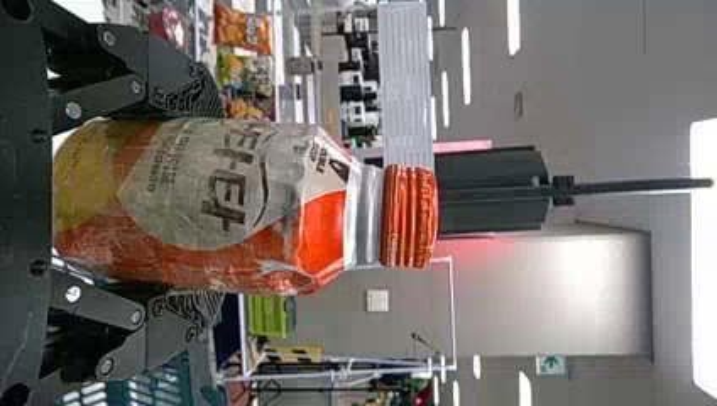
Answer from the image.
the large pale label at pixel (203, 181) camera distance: 13cm
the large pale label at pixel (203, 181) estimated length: 8cm
